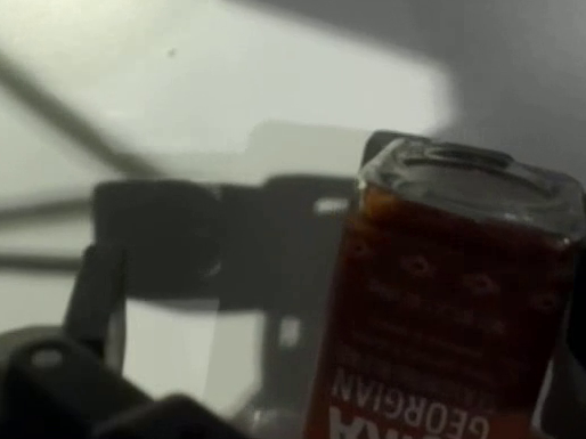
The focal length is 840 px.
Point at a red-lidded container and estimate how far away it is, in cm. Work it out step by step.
Pixel: (466, 221)
Edge pixels: (331, 297), (556, 342)
Size in pixels = sqrt((556 - 331)**2 + (342 - 297)**2) = 229 px
Actual size ~ 4.2 cm
Distance from the camera = focal length * actual size / size in pixels = 840 * 4.2 / 229 = 15.4 cm
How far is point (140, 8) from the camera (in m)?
0.189
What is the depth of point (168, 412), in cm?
9.6
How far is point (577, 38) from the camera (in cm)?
18.7
